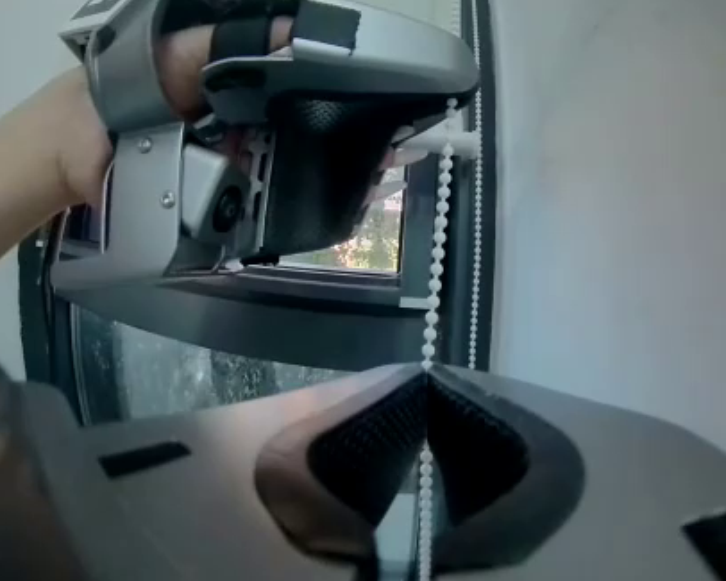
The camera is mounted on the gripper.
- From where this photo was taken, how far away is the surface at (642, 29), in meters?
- 0.031 meters
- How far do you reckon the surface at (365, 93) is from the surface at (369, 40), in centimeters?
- 2.4 centimeters
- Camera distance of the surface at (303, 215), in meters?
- 0.136 meters
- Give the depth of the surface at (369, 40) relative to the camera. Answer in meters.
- 0.084 meters
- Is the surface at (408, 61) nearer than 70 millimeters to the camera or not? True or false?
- false
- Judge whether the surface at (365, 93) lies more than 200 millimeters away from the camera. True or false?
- false
